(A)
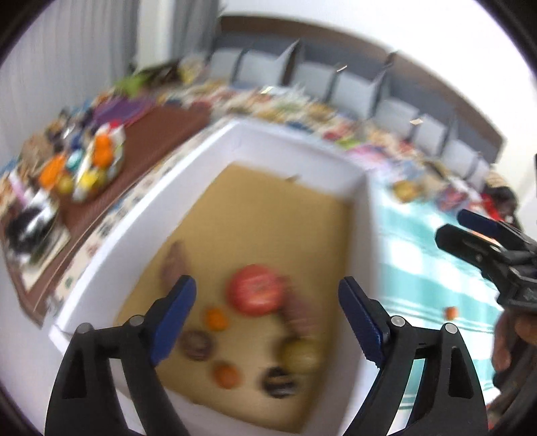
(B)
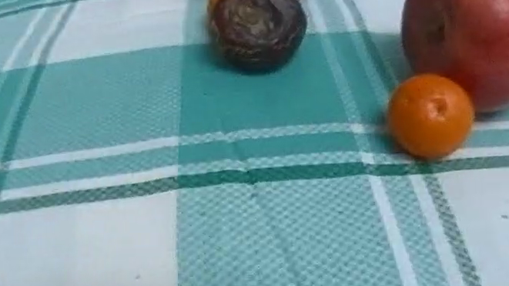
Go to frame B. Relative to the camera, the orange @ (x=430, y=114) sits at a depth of 6.7 inches.
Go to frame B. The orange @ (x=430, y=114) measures 1.3 inches across.
